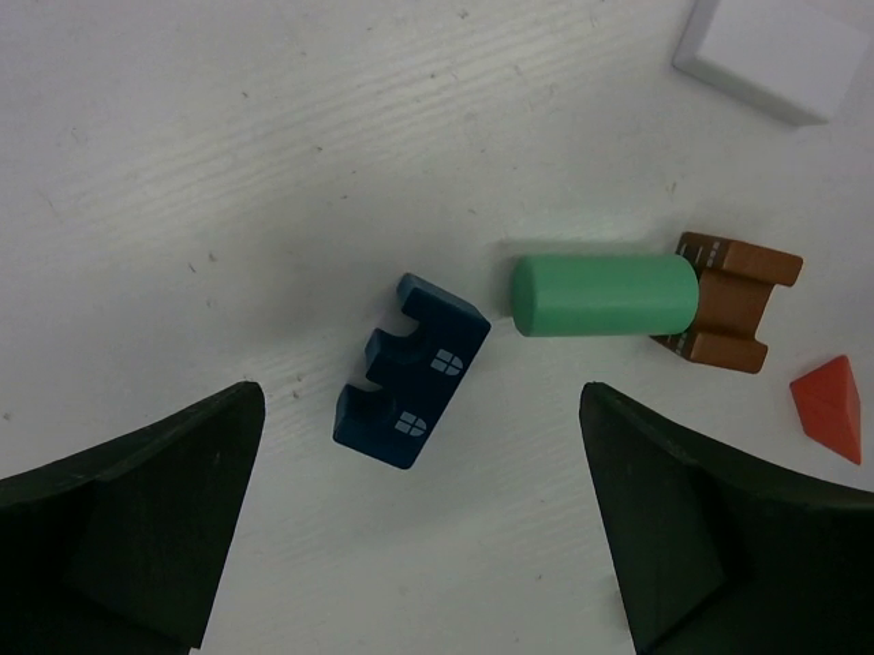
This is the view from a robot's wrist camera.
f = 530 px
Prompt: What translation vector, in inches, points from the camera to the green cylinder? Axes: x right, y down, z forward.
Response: (1.6, -0.5, 7.0)

